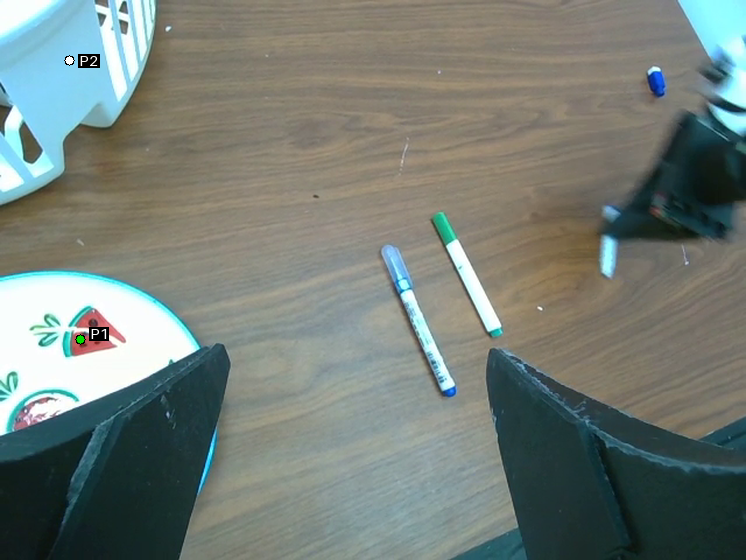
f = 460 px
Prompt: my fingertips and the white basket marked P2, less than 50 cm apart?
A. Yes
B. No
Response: A.

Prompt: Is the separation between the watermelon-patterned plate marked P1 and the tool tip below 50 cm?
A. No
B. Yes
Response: B.

